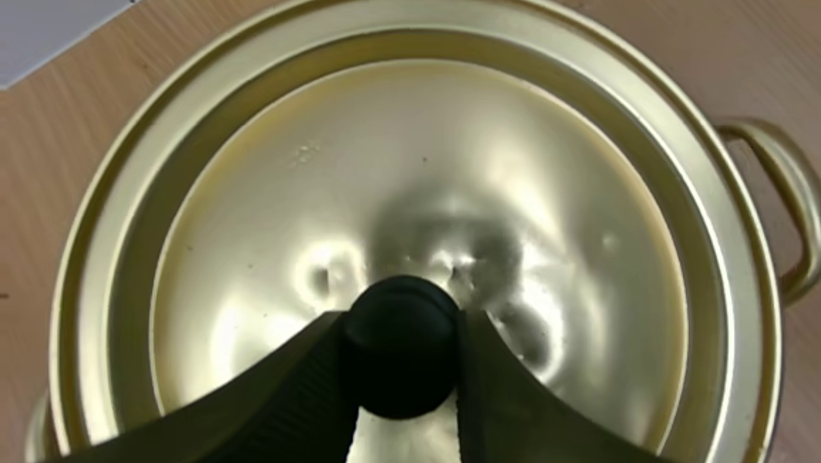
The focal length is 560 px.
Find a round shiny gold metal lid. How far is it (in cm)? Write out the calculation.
Pixel: (453, 133)
Edges: (88, 196), (769, 270)
Size in the image = √((769 − 88)² + (270 − 196)²) = 685 px
Actual size ≈ 16.6 cm
Depth = focal length × actual size / size in the image = 560 × 16.6 / 685 = 13.6 cm
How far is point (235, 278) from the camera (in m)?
0.145
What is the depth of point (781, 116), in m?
0.231
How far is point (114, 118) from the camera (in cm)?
26.0
